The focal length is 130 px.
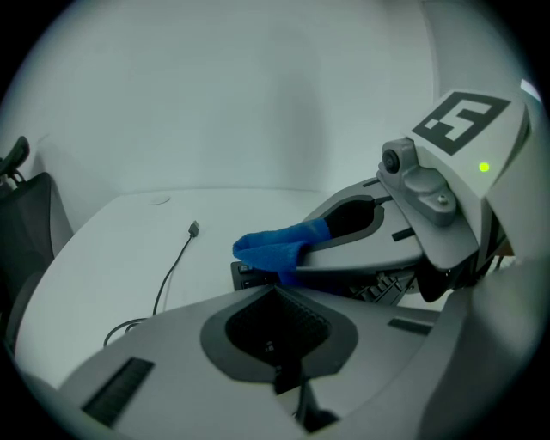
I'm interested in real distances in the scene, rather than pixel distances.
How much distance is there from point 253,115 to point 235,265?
1.393 feet

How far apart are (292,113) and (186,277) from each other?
1.713 ft

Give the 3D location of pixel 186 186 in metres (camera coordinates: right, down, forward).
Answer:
(-0.294, -0.108, 0.367)

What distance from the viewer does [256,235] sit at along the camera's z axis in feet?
0.368

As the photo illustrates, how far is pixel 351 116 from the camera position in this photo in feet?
1.436

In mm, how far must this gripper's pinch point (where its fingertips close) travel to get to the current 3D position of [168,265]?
157

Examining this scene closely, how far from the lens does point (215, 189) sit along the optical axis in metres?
0.402

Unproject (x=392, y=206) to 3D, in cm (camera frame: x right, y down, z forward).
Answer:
(8.4, -1.0, 7.5)

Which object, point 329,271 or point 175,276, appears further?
point 175,276

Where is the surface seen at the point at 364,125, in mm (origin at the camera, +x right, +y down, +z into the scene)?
(436, -469, 480)

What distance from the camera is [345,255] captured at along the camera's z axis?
0.249 ft

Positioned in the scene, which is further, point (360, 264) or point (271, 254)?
point (271, 254)

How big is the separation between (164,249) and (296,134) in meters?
0.497

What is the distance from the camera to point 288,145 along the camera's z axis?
42.7cm

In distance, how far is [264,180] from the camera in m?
0.463

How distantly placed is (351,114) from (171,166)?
0.733 meters

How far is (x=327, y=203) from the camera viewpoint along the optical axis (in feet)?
0.429

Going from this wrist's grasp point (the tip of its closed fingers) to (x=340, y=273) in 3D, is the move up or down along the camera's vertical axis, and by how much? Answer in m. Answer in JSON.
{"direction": "up", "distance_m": 0.018}

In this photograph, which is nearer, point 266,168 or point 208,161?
point 208,161

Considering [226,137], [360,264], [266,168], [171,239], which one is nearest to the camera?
[360,264]

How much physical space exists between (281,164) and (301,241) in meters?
0.422

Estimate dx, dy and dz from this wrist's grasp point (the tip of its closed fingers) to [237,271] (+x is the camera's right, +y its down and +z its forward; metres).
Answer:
(-0.049, 0.002, 0.019)

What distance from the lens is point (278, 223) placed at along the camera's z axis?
0.920 ft

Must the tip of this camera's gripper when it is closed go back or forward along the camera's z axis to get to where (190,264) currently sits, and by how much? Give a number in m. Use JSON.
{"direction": "forward", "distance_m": 0.042}

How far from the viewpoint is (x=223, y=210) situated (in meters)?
0.293

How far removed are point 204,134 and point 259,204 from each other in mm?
272

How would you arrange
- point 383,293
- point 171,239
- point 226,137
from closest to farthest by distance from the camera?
point 383,293
point 171,239
point 226,137
